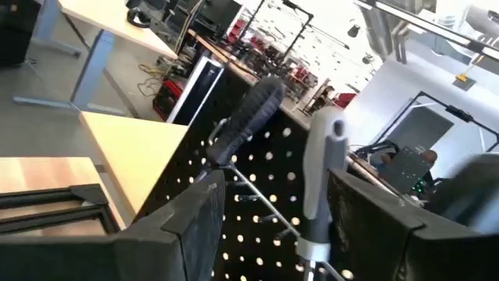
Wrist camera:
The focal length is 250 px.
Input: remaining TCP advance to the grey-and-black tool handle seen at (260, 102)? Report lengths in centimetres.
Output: Around 9.6cm.
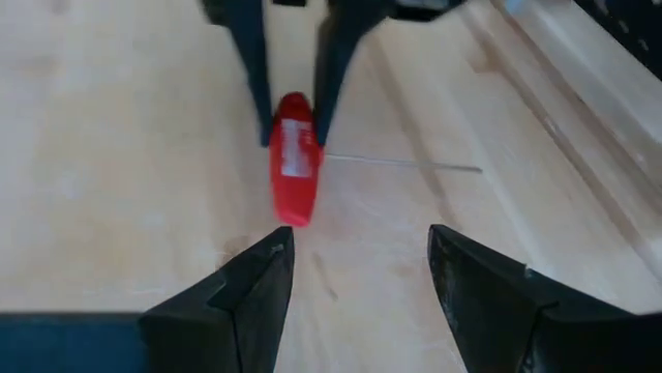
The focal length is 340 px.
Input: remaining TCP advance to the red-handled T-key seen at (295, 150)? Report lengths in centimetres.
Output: Around 6.8cm.
